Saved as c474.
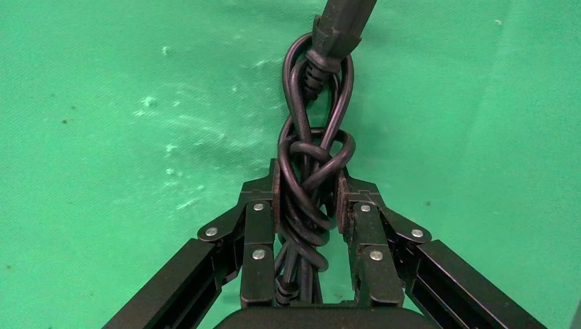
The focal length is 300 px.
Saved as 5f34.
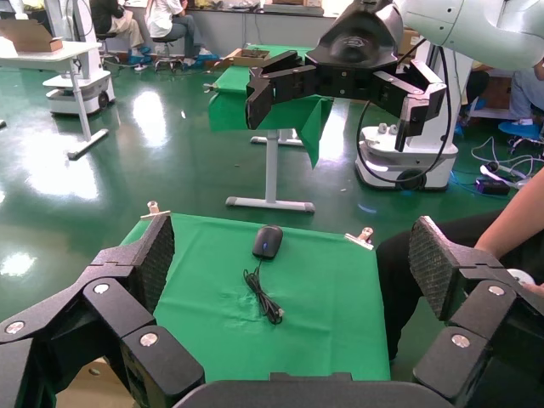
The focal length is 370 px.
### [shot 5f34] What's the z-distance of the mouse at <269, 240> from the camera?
872 millimeters

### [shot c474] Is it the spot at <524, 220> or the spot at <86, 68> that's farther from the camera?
the spot at <524, 220>

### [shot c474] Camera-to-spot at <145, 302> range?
82 millimeters

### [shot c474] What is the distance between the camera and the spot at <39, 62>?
162 millimeters

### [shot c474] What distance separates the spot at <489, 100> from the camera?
185 millimeters

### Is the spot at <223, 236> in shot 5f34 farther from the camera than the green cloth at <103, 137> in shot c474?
yes

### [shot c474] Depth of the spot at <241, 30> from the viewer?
166 millimeters

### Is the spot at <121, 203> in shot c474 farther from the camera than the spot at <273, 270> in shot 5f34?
no

